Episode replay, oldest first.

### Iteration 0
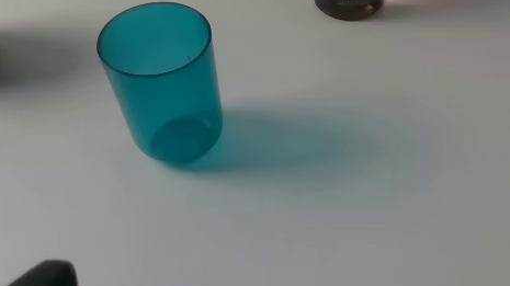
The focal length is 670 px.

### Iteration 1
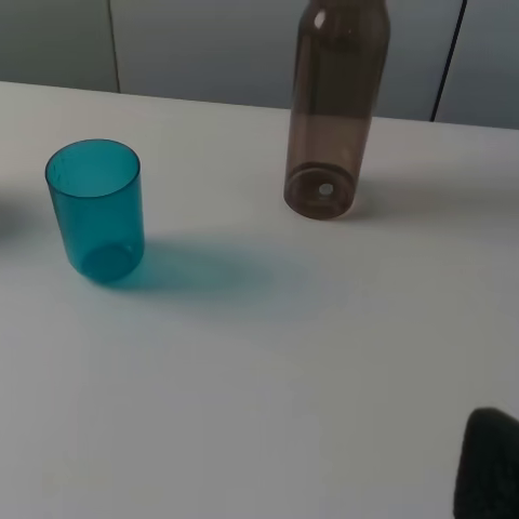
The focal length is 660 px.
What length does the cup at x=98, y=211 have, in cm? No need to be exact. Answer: 11
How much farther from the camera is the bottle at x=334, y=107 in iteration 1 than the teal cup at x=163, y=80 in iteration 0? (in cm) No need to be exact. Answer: 11
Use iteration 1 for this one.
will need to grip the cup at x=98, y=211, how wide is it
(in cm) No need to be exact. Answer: 7

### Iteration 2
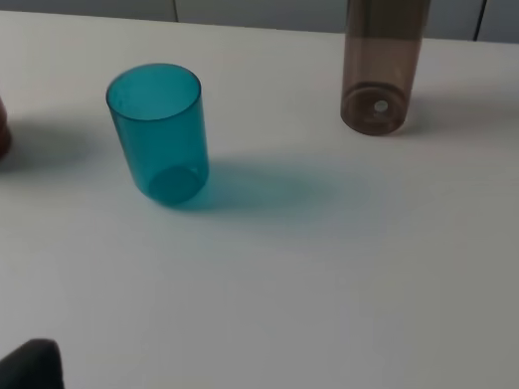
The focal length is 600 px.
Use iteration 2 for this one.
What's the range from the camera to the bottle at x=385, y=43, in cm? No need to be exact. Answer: 50
